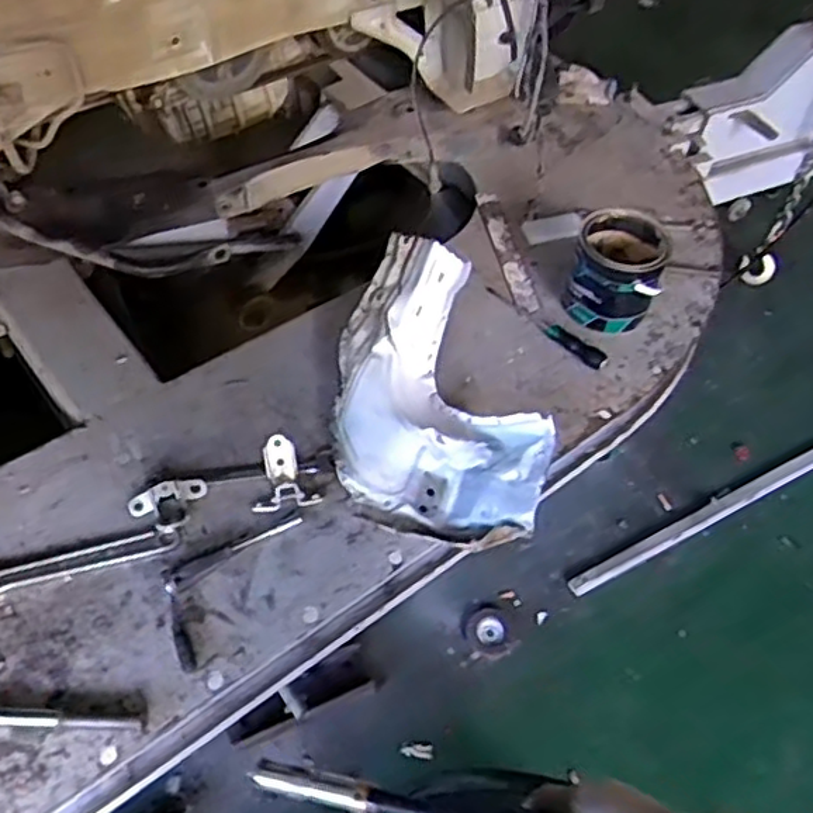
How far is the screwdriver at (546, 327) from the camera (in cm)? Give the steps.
Edges: (486, 290), (605, 364)
Physical size parallel to the image plane ≈ 24.9 cm
Size in pixels = √((605 - 486)² + (364 - 290)²) = 140 px
Focal length ≈ 830 px
Distance from the camera = focal length · physical size / size in pixels = 830 · 24.9 / 140 = 147.6 cm
